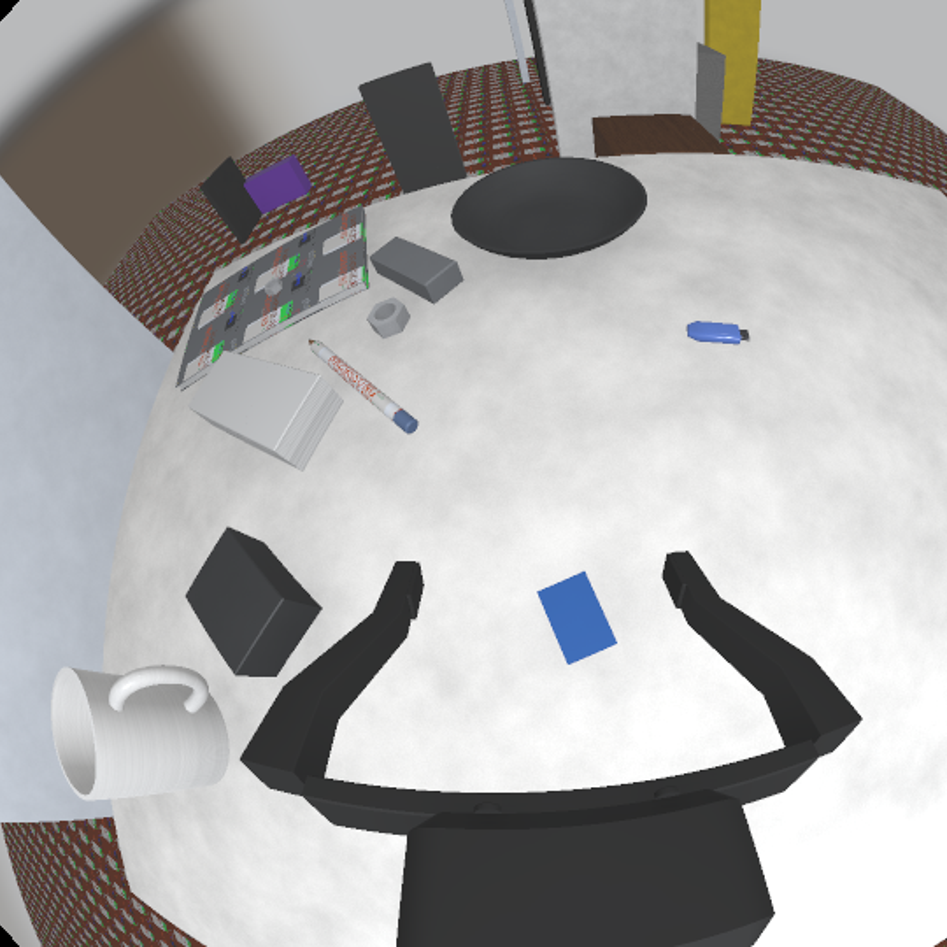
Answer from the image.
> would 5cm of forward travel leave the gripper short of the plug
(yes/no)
Yes.
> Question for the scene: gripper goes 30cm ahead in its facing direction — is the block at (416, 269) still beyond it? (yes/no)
No.
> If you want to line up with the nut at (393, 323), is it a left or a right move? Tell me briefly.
My answer: left.
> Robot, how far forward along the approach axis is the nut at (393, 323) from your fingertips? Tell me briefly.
17.7cm.
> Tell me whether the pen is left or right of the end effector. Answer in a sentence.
That's left.
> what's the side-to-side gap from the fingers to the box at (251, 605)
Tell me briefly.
Should be 14.5cm to the left.
